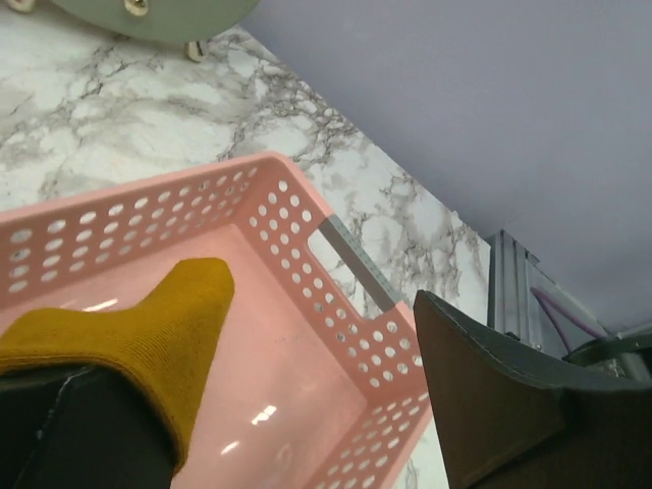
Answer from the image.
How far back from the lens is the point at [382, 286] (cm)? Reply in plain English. From the viewpoint of this photo, the point at [382, 286] is 28.4 cm away.
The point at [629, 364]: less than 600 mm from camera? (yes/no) Yes.
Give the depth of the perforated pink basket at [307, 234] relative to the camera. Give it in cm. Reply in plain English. In this image, the depth of the perforated pink basket at [307, 234] is roughly 30.5 cm.
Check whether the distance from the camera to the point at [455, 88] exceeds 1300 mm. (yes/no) No.
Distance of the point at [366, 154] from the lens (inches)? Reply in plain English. Seen from the camera, the point at [366, 154] lies at a depth of 21.4 in.
